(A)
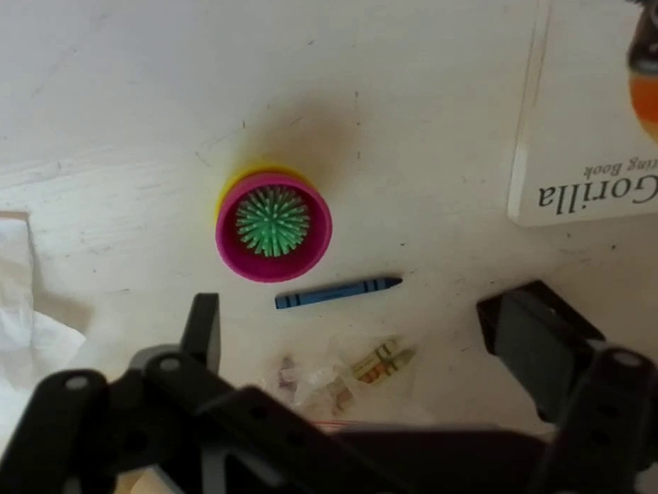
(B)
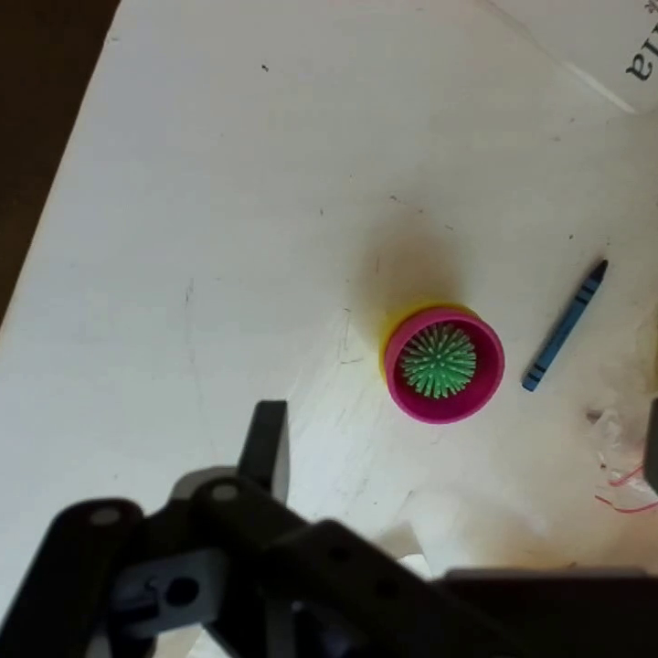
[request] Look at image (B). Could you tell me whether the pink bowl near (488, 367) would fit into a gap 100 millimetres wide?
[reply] Yes
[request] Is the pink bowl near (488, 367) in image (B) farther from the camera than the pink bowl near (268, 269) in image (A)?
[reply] Yes
